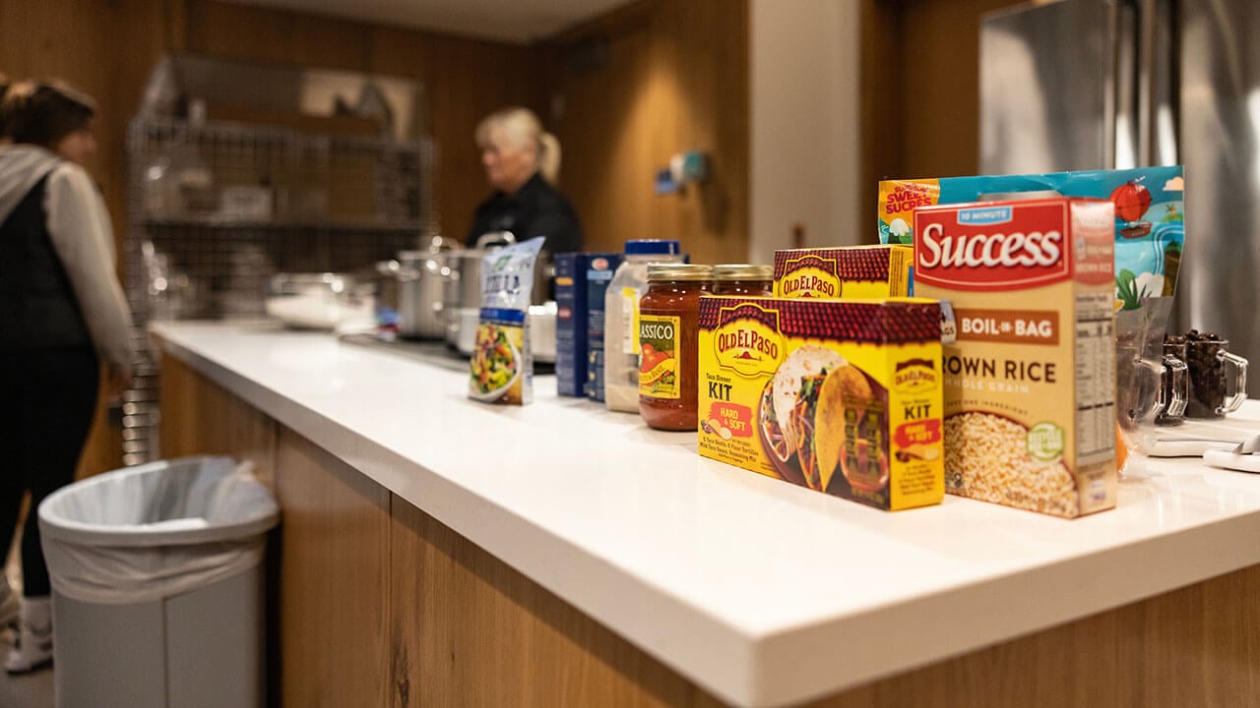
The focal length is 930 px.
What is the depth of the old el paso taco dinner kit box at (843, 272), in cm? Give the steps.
Opposite edges: (773, 272), (913, 272)
Physical size ≈ 12.7 cm
Size in the image = 913 − 773 = 140 px
Depth = focal length × physical size / size in the image = 930 × 12.7 / 140 = 84.4 cm
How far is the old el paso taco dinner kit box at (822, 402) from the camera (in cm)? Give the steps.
Opposite edges: (698, 402), (943, 402)
Physical size ≈ 19.1 cm
Size in the image = 943 − 698 = 245 px
Depth = focal length × physical size / size in the image = 930 × 19.1 / 245 = 72.5 cm
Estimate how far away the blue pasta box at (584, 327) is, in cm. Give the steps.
Opposite edges: (588, 253), (571, 397)
Physical size ≈ 21.4 cm
Size in the image = √((588 − 571)² + (397 − 253)²) = 145 px
Depth = focal length × physical size / size in the image = 930 × 21.4 / 145 = 137.3 cm
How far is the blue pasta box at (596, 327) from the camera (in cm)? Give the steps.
Opposite edges: (608, 252), (589, 399)
Physical size ≈ 20.9 cm
Size in the image = √((608 − 589)² + (399 − 252)²) = 148 px
Depth = focal length × physical size / size in the image = 930 × 20.9 / 148 = 131.3 cm
